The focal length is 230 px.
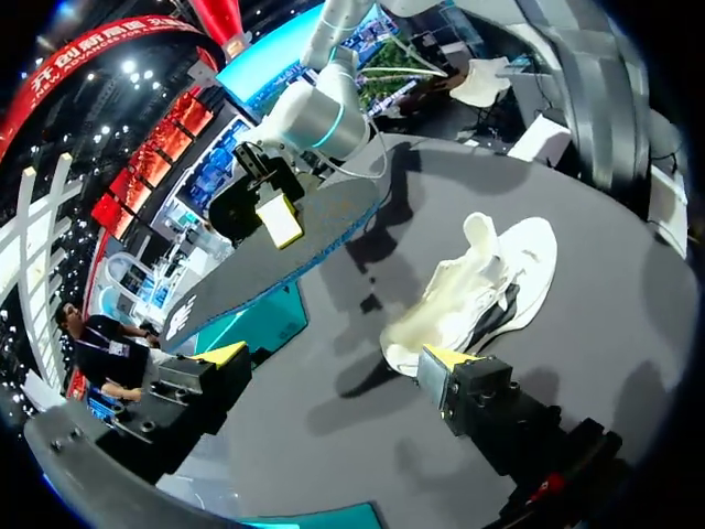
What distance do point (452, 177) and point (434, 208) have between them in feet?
0.343

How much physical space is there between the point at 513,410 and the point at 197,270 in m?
5.407

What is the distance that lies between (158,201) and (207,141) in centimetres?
203.7

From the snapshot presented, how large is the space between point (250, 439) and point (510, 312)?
1.874ft

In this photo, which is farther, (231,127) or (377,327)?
(231,127)

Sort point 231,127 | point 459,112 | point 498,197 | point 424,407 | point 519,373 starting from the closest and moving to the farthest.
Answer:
1. point 519,373
2. point 424,407
3. point 498,197
4. point 459,112
5. point 231,127

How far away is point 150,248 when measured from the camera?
4572 mm

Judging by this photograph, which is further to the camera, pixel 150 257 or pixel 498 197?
pixel 150 257

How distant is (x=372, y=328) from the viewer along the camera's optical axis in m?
0.400

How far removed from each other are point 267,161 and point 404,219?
14.56 inches

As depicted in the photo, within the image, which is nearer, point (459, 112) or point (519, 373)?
point (519, 373)

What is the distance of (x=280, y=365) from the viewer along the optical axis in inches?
19.21

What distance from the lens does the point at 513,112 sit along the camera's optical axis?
136.4cm

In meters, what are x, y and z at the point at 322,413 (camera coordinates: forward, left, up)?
(0.350, 0.040, -0.265)

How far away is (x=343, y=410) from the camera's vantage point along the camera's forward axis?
334mm

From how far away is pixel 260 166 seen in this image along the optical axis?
20.6 cm

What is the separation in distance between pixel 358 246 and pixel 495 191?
1.117 ft

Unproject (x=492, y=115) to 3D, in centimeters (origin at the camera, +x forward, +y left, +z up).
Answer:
(160.1, -145.9, 146.5)

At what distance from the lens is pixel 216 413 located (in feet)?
0.200

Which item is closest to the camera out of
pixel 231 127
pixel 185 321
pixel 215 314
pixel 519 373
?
pixel 215 314

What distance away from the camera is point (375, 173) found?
28.83 inches

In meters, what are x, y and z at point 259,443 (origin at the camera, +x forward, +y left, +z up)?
(0.375, 0.188, -0.396)

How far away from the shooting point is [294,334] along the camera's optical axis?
1.689 ft
